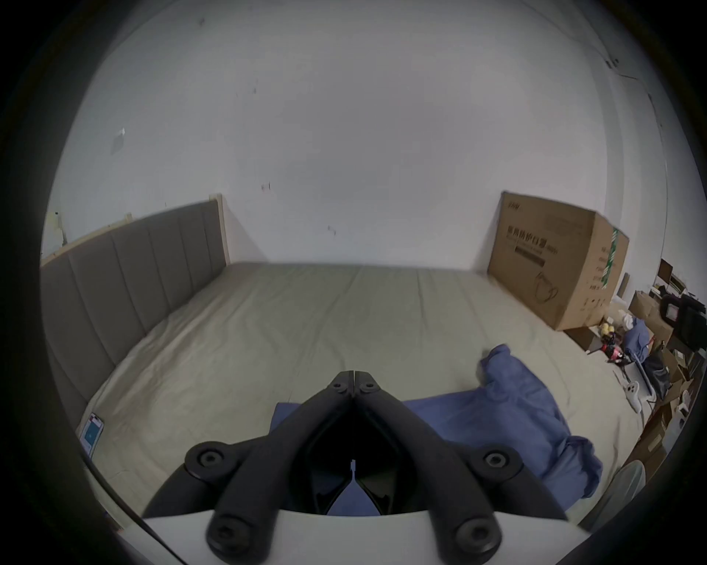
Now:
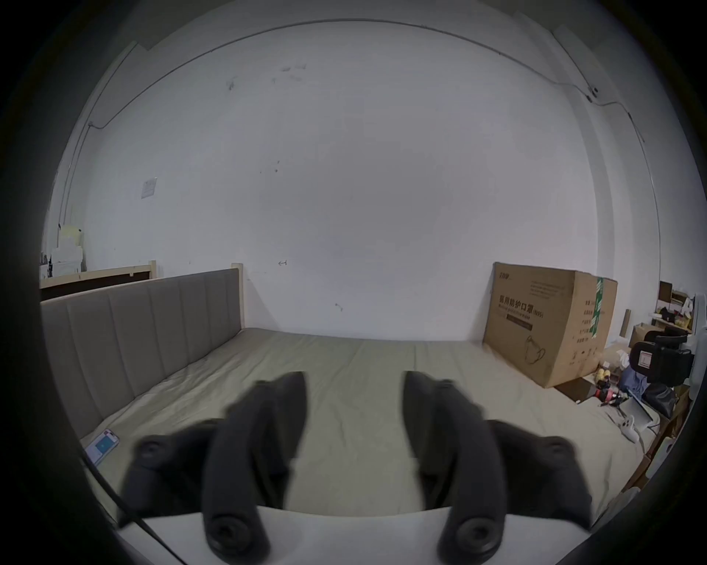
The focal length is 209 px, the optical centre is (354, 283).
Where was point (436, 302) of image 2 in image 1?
[440, 226]
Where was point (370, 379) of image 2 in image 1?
[372, 309]
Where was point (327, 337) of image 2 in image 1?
[321, 265]
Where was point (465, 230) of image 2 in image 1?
[474, 151]
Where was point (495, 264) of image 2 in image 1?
[503, 193]
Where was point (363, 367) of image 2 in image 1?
[363, 296]
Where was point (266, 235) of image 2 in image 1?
[246, 158]
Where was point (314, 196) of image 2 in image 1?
[300, 110]
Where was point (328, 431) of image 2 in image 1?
[327, 375]
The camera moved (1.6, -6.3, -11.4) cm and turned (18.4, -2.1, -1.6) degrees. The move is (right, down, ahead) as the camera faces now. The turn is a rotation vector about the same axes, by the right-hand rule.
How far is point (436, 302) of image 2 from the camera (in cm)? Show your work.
Match in image 1: (440, 226)
Lens distortion: too large to triangulate
Depth ≈ 113.2 cm
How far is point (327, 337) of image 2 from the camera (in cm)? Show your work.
Match in image 1: (321, 265)
Lens distortion: small
Without the rotation = (321, 265) rotated by (-18.4, 2.1, 1.6) degrees = (328, 332)
Disparity in y = 332 - 337 = -5 px, too small to triangulate
Depth ≈ 112.5 cm
